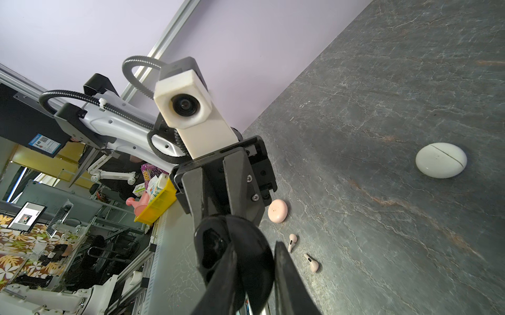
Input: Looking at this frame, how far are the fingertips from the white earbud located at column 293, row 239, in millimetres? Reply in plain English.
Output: The Euclidean distance from the gripper fingertips to the white earbud located at column 293, row 239 is 280 millimetres.
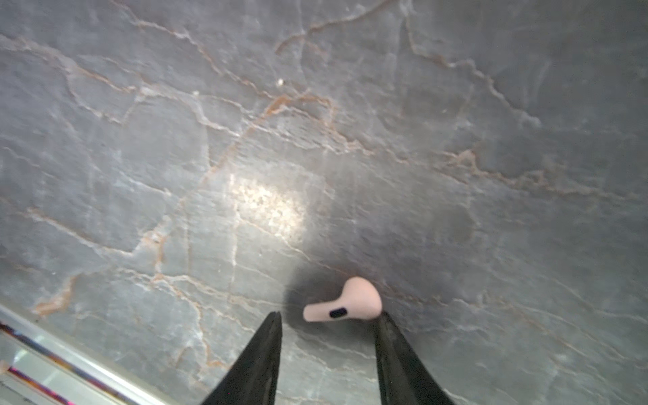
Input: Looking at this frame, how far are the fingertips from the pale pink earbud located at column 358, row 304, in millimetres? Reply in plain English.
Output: The Euclidean distance from the gripper fingertips to the pale pink earbud located at column 358, row 304 is 17 millimetres.
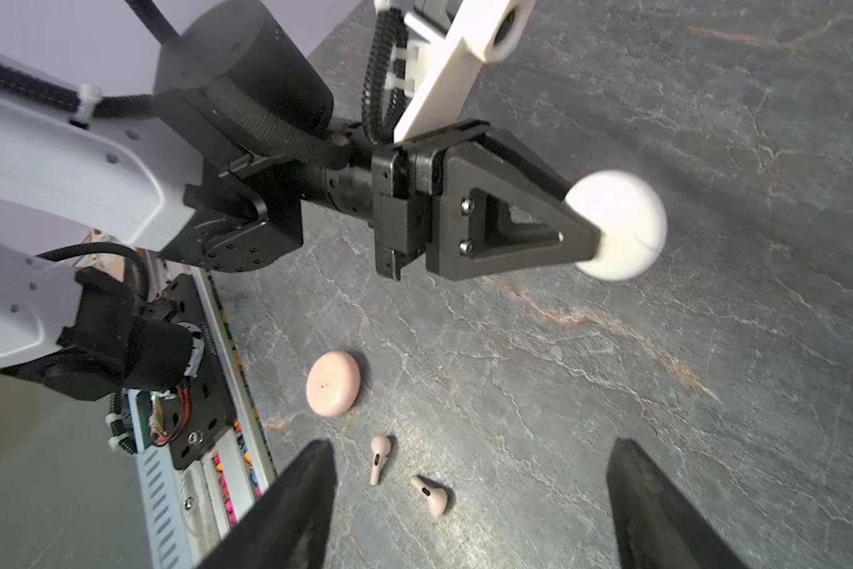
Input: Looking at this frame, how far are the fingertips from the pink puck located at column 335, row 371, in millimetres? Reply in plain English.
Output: The Euclidean distance from the gripper fingertips to the pink puck located at column 335, row 371 is 290 millimetres.
